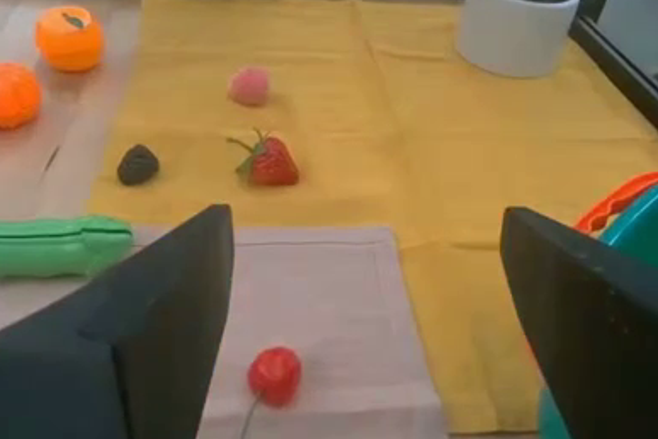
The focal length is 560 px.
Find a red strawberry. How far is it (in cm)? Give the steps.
Position in the image: (267, 169)
Edge pixels: (238, 167), (290, 154)
Size in the image = √((290 − 238)² + (167 − 154)²) = 54 px
Real size ≈ 3.8 cm
Distance from the camera = focal length × real size ÷ size in the image = 560 × 3.8 ÷ 54 = 39.4 cm
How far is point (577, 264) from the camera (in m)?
0.08
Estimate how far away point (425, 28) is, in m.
0.58
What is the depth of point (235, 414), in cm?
25.6
